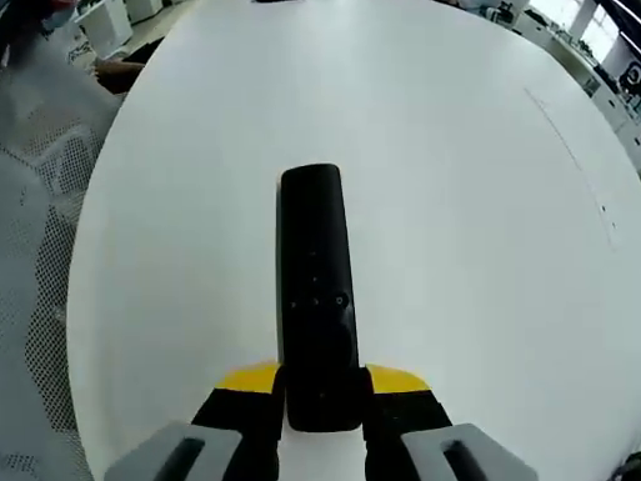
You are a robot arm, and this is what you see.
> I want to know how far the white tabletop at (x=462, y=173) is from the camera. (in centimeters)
The white tabletop at (x=462, y=173) is at a depth of 18.9cm.
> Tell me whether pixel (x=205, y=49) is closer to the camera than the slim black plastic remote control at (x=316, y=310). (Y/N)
N
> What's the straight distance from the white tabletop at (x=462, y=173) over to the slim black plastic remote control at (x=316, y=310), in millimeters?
The distance of the white tabletop at (x=462, y=173) from the slim black plastic remote control at (x=316, y=310) is about 161mm.
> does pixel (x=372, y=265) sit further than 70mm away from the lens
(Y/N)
Y
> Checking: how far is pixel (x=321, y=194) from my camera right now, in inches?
Along the camera's viewing axis, pixel (x=321, y=194) is 6.2in out.
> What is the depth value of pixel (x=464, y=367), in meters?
In camera coordinates, pixel (x=464, y=367) has a depth of 0.132m.
